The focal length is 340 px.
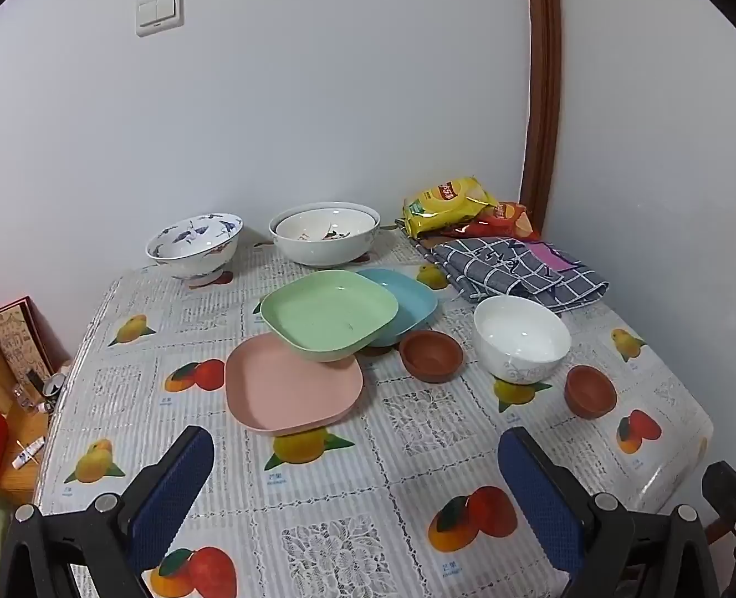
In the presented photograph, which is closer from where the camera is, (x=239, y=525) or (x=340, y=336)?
(x=239, y=525)

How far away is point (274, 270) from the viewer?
577mm

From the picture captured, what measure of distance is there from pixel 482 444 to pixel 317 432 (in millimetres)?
165

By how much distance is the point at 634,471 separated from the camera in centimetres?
25.0

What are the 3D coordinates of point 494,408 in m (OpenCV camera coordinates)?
(0.138, 0.116, 0.339)

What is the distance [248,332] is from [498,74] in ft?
2.467

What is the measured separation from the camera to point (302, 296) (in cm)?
43.4

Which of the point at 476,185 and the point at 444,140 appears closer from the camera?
the point at 476,185

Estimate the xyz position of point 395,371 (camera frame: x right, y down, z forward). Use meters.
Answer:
(0.032, 0.083, 0.386)

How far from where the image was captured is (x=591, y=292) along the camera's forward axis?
0.481 metres

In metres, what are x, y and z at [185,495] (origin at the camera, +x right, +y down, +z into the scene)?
(-0.052, 0.054, 0.074)

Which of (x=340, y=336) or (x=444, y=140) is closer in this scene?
(x=340, y=336)

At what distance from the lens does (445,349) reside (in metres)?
0.386

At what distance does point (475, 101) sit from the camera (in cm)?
64.6

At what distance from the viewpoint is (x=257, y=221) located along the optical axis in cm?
65.8

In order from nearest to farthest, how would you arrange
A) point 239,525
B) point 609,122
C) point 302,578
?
point 302,578
point 239,525
point 609,122

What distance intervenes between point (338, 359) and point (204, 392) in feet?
0.541

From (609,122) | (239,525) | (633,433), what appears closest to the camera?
(239,525)

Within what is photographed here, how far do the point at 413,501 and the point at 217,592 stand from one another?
18.6cm

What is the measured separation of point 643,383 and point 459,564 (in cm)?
36.4

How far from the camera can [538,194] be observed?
2.512ft

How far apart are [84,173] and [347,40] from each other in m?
0.574

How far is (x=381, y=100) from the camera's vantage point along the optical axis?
0.602 metres
